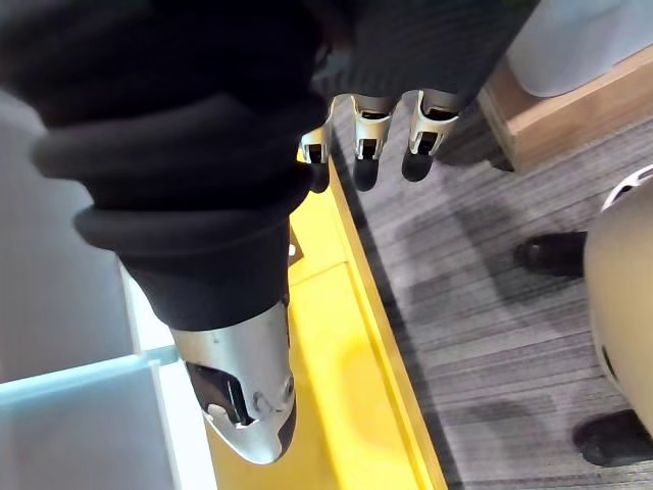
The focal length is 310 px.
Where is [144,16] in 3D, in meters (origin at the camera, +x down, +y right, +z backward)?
(-0.029, -0.021, -0.037)

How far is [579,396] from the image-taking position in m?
0.491

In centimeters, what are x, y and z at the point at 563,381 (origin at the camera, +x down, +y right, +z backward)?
(20.6, 40.2, -50.2)

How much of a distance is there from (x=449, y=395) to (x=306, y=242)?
409 mm

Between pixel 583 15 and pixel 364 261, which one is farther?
pixel 364 261

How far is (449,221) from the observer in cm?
60.8

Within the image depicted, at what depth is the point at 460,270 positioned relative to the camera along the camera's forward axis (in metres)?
0.594

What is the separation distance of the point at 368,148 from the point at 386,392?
15.46 inches

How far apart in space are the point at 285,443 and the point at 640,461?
0.653 metres

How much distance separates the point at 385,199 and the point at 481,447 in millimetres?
517

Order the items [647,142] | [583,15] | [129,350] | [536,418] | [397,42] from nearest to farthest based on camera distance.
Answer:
[397,42] < [583,15] < [647,142] < [536,418] < [129,350]

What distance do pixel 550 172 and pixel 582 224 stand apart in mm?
100

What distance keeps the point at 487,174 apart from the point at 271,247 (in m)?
0.623

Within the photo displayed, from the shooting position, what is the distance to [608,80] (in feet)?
1.143

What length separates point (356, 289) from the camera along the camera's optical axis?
494 mm

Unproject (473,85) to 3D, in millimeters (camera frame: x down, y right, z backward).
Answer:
(-45, 41, -81)

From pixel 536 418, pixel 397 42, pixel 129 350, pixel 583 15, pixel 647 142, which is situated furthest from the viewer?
pixel 129 350

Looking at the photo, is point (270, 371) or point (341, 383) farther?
point (341, 383)

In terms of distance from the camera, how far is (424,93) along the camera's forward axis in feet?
0.399

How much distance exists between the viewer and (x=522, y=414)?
1.744 ft

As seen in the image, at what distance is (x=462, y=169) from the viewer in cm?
59.6

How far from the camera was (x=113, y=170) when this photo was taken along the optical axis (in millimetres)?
47

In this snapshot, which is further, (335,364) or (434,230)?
(434,230)
